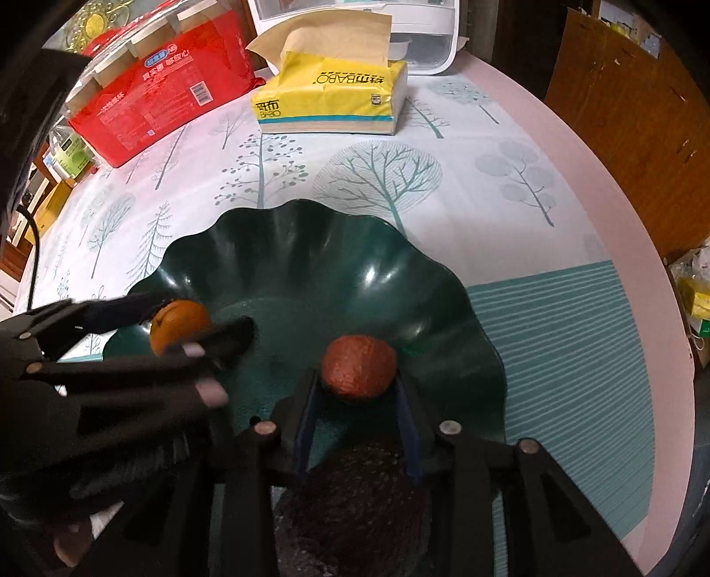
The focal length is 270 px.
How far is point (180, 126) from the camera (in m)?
0.278
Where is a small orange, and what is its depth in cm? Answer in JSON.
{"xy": [181, 319], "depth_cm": 11.5}
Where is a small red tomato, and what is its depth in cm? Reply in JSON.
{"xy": [358, 365], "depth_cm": 10.1}
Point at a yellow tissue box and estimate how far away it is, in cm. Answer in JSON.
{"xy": [316, 92], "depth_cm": 17.2}
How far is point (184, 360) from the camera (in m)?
0.073
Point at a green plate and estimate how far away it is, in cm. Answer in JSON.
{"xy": [316, 273], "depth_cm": 14.5}
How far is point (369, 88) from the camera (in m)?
0.162
